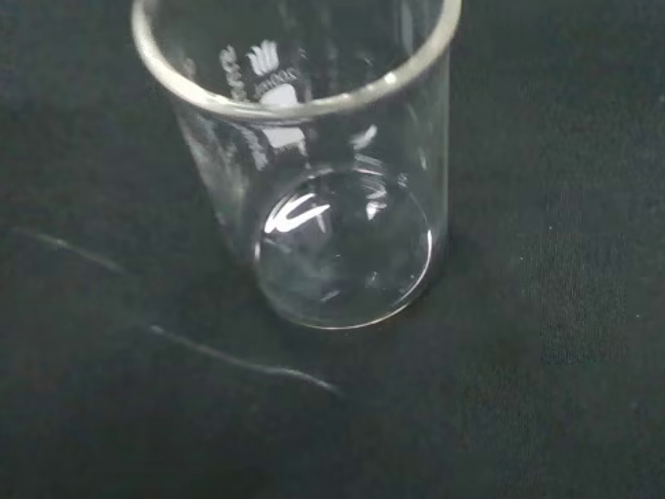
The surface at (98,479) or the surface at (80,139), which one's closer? the surface at (98,479)
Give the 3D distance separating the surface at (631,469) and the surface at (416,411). 5.7 centimeters
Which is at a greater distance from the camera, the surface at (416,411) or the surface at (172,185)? the surface at (172,185)
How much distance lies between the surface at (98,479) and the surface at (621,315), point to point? 15.1 centimeters
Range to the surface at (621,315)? 23.5 centimeters
